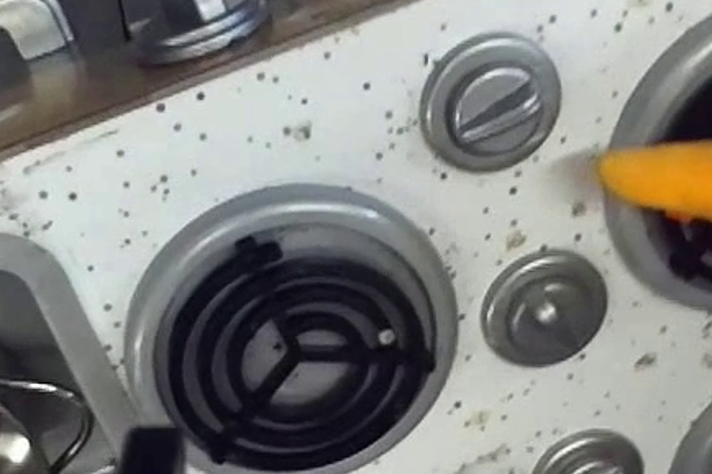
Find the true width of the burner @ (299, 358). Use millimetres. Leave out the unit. 105
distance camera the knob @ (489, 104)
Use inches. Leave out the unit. 17.8
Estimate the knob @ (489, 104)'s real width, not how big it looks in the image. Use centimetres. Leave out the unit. 5.3
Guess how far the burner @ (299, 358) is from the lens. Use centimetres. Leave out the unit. 47.3
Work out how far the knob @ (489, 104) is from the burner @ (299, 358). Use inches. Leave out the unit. 4.8
